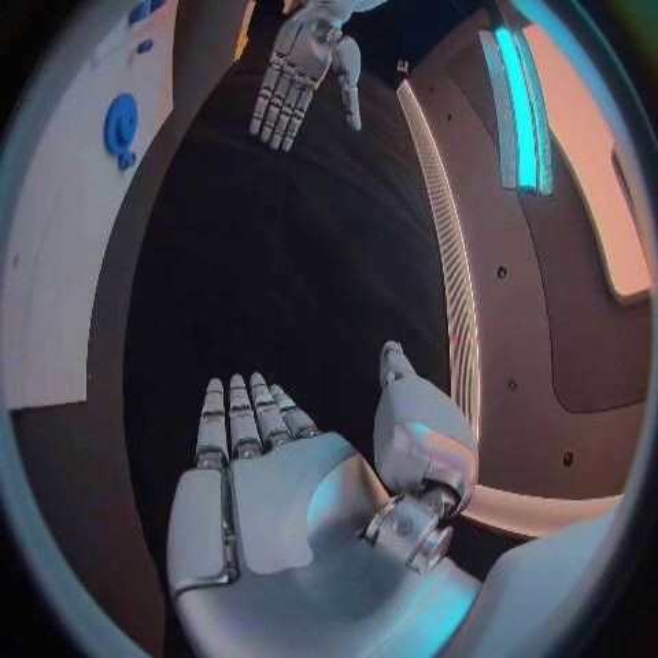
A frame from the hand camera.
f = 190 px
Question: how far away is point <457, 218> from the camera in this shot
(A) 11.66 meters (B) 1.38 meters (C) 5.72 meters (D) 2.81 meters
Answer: (B)

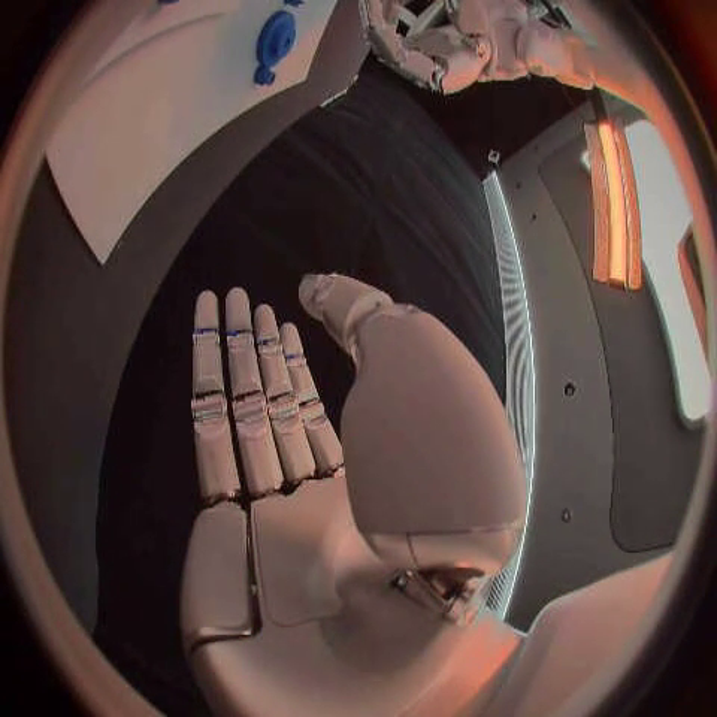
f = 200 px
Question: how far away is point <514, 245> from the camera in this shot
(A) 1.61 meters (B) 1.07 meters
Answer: (A)

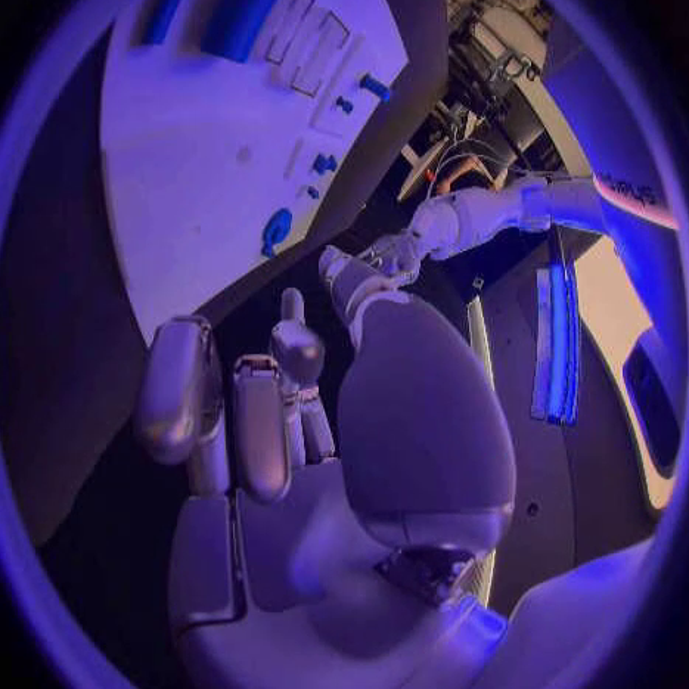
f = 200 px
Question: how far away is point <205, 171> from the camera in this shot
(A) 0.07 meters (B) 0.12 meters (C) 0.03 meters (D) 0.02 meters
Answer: (B)

